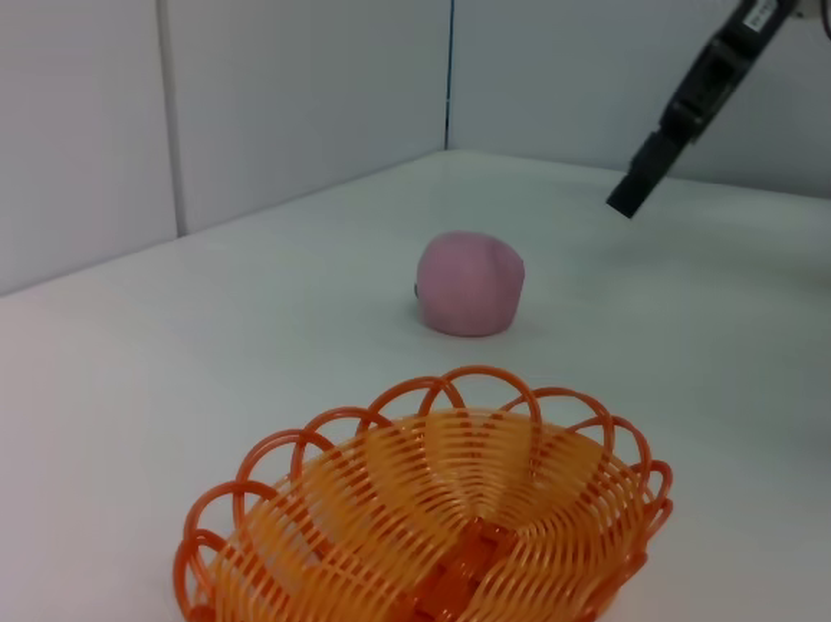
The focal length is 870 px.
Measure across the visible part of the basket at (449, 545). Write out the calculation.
Physical size ≈ 12.7 cm
Edges: (184, 527), (659, 527)
Size in the image = 659 - 184 = 475 px
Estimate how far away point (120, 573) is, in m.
0.278
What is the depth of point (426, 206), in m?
0.677
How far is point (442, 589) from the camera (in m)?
0.268
